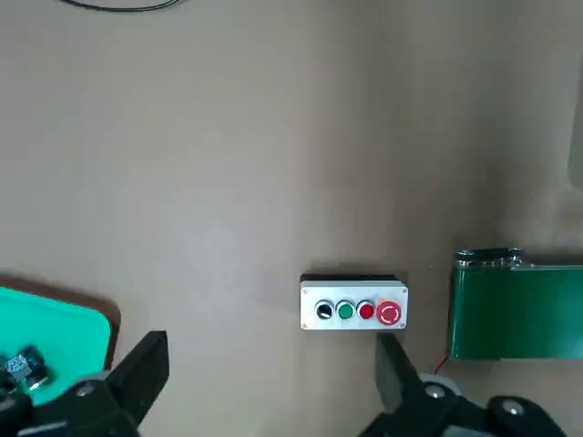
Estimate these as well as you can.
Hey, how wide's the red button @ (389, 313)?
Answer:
About 37 mm.
